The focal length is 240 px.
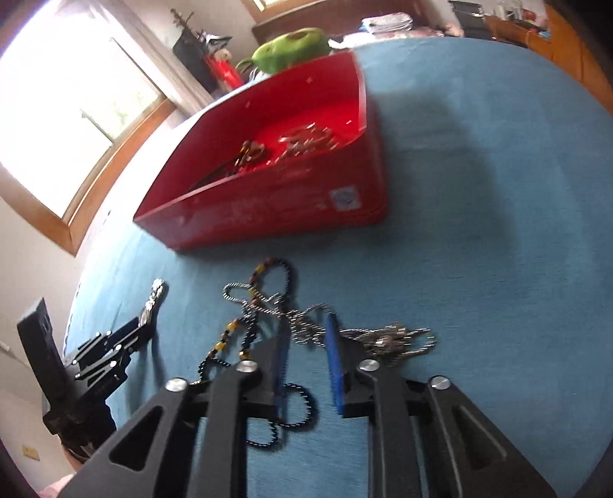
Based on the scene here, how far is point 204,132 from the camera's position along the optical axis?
0.987ft

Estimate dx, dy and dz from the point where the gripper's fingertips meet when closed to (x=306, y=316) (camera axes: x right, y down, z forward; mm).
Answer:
(-1, -1, 19)

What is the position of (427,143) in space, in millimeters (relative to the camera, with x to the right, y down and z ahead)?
(108, -105, 171)

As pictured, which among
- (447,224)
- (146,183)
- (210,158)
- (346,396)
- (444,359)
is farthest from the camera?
(146,183)

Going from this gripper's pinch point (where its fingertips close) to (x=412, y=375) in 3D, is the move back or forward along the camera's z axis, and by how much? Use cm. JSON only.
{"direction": "back", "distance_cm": 2.2}

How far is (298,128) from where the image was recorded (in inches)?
10.39

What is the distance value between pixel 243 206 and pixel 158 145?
884 mm

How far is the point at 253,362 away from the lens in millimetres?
78

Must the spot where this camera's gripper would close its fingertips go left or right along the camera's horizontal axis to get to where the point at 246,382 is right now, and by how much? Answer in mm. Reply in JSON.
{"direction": "left", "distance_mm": 21}

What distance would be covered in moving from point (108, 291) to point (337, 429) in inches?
17.34

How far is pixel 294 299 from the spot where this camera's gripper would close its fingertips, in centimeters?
3.2

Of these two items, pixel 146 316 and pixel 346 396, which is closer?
pixel 346 396

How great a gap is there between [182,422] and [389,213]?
16.5 centimetres

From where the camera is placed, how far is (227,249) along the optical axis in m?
0.211

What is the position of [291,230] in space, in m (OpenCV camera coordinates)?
(-0.011, -0.023, 0.175)

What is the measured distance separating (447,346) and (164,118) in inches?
86.82

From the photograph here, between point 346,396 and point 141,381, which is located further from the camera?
point 141,381

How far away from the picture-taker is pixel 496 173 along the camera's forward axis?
13.1 cm

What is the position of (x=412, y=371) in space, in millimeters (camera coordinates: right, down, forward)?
(58, 59, 109)

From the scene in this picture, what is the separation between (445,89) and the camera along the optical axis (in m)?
0.197

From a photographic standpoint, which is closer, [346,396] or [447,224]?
[346,396]

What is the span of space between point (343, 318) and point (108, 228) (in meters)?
0.736

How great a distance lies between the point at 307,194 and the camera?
0.451ft

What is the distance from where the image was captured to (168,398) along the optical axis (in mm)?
56

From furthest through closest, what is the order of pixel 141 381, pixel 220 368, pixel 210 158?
pixel 210 158 → pixel 141 381 → pixel 220 368

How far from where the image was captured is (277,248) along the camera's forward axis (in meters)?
0.186

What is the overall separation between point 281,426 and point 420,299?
0.378 ft
